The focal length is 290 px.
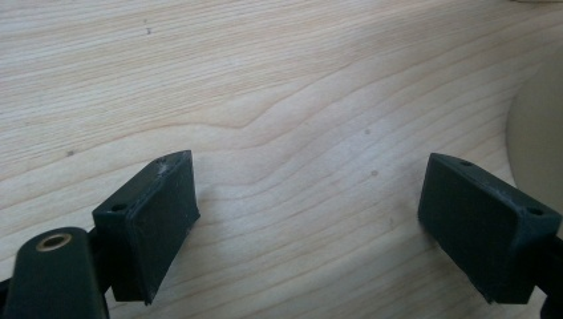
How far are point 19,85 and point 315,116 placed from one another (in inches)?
5.21

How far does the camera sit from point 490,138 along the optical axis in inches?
4.60

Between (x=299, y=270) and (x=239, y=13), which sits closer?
(x=299, y=270)

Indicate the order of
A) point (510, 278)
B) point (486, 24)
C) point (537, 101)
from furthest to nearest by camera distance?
point (486, 24) > point (537, 101) > point (510, 278)

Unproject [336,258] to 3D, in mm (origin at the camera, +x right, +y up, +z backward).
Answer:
(18, -33, -96)

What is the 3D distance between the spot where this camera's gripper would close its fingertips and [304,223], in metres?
0.02

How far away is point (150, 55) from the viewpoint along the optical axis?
0.446 ft

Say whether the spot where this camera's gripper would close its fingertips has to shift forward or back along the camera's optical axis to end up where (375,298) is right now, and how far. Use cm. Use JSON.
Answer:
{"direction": "back", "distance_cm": 2.2}

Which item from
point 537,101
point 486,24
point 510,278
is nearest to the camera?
point 510,278

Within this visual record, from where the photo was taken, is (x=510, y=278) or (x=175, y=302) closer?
(x=510, y=278)

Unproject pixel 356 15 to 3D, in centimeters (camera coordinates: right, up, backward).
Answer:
(3.9, 7.5, -14.9)

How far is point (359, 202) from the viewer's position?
0.343 feet

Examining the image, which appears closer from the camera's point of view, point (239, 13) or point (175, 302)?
point (175, 302)

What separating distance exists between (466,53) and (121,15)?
174 mm

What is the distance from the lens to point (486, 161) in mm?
112

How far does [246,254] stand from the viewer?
97mm

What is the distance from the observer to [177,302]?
0.09 m

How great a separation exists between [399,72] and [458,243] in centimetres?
8.3

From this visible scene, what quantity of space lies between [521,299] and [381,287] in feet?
0.12

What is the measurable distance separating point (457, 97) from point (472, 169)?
61mm

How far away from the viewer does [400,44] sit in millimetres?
140

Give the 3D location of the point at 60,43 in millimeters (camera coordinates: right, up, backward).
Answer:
(-108, 57, -139)

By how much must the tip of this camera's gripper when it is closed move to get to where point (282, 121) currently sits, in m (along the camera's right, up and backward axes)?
(-0.009, 0.023, -0.006)

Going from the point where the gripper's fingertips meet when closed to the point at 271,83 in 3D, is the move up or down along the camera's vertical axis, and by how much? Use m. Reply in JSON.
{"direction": "up", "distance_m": 0.042}

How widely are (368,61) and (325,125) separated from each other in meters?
0.04

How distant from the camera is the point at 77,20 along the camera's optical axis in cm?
14.6

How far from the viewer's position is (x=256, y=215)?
10.3 cm
